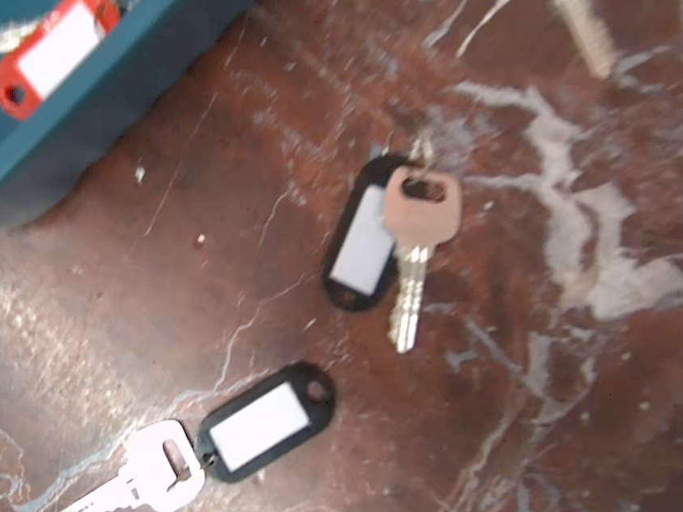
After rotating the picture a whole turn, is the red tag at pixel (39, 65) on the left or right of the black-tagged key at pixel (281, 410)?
Left
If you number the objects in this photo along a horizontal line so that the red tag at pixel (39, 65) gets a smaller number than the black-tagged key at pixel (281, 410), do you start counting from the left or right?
Left
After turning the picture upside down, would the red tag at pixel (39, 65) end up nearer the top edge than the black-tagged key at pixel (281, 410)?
No
